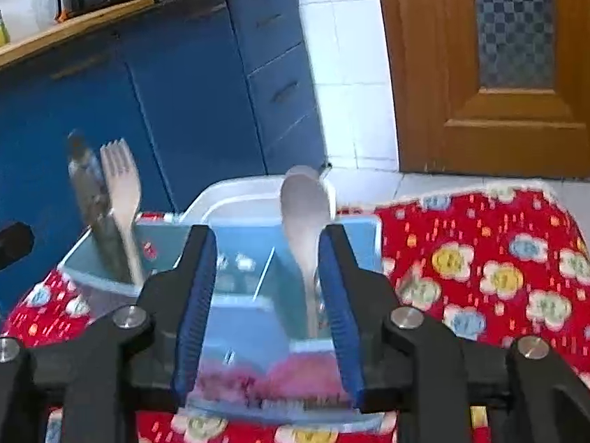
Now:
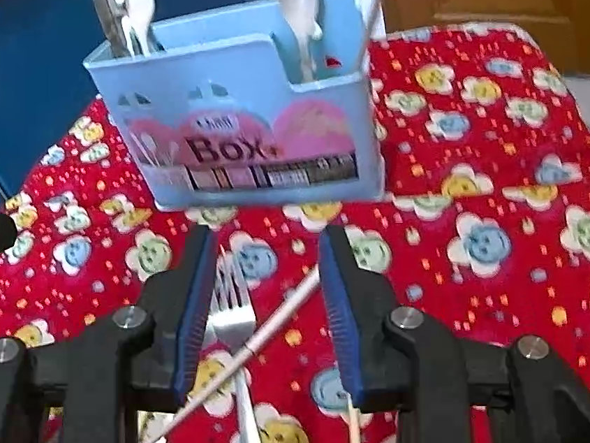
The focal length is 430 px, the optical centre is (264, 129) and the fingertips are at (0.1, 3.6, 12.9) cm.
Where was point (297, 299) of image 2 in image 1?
out of view
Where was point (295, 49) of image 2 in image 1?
[298, 273]
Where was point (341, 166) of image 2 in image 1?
[339, 402]
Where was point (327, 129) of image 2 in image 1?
[325, 376]
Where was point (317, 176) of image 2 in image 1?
[313, 405]
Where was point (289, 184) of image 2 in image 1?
[283, 409]
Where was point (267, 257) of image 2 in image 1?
out of view
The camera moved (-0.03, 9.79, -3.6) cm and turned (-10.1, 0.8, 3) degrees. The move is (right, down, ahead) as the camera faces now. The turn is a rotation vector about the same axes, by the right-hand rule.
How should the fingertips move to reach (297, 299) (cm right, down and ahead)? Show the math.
Match in image 1: out of view, so can't triangulate
Depth by eye ≈ 23.3 cm
Right of the camera ≈ 1.9 cm
Down from the camera ≈ 9.8 cm
From the fingertips = (right, down, depth) - fingertips = (1.9, 9.8, 23.3) - (0.1, 3.6, 12.9) = (1.8, 6.2, 10.4) cm
If I closed now, would that point be between the fingertips? no
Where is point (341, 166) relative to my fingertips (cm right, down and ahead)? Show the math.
Match in image 1: (339, 402)
Lens distortion: too large to triangulate
Depth by eye ≈ 28.5 cm
Right of the camera = (x - centre x) · depth / focal length = (341 - 264) · 28.5 / 430 = 5.1 cm
Down from the camera = (y - centre y) · depth / focal length = (166 - 129) · 28.5 / 430 = 2.5 cm
From the fingertips = (right, down, depth) - fingertips = (5.1, 2.5, 28.5) - (0.1, 3.6, 12.9) = (5.0, -1.1, 15.6) cm
If I closed now, would that point be between the fingertips? no
